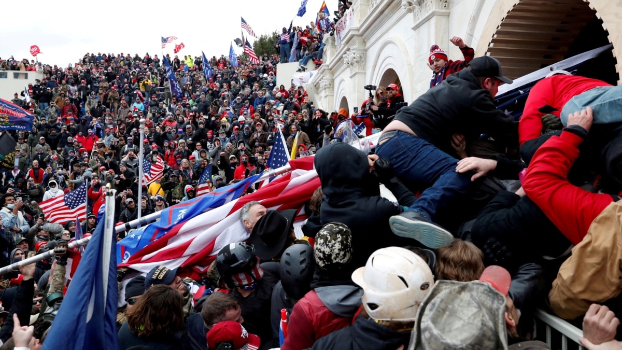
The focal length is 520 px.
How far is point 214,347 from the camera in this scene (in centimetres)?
307

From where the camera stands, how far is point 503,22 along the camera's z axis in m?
7.68

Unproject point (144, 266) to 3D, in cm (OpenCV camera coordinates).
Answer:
(-176, 97, 553)

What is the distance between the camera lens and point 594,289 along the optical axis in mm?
2348

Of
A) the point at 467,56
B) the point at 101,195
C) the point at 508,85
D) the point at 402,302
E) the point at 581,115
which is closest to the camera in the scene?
the point at 402,302

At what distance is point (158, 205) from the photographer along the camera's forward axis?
11.3m

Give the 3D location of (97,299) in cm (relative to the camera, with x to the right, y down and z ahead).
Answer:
(-124, 72, 303)

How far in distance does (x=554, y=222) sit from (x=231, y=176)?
11.5 m

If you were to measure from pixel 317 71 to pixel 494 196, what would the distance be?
20.3 m

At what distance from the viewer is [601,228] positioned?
2.29 meters

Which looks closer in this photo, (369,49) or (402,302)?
(402,302)

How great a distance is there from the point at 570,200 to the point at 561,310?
55 centimetres

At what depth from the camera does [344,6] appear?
2136 centimetres

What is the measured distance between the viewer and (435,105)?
371 centimetres

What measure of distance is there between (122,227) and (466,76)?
175 inches

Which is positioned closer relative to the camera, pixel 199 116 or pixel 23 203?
pixel 23 203

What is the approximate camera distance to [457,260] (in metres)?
2.62

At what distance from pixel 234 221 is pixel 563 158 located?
12.1 ft

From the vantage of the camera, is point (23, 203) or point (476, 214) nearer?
point (476, 214)

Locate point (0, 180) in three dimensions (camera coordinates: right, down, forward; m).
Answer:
(-10.94, 0.18, 18.39)

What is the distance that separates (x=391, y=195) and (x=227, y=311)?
6.29ft

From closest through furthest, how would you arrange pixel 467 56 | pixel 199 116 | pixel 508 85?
pixel 508 85 < pixel 467 56 < pixel 199 116

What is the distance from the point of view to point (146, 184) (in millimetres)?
12938
